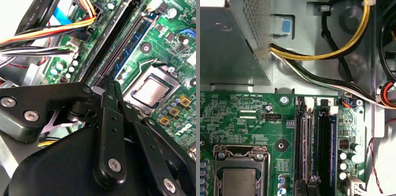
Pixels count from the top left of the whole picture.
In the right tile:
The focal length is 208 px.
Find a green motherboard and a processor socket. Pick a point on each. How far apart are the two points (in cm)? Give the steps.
Green motherboard: at (246, 120), depth ≈ 19.8 cm
Processor socket: at (239, 178), depth ≈ 19.0 cm
Difference in the image plane ≈ 5.4 cm
Depth difference = 19.8 − 19.0 = 0.8 cm
Total distance = √(difference in the image plane² + depth difference²) = √(5.4² + 0.8²) = 5.5 cm
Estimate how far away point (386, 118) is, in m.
0.215
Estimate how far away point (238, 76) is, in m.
0.169
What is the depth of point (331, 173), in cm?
17.9
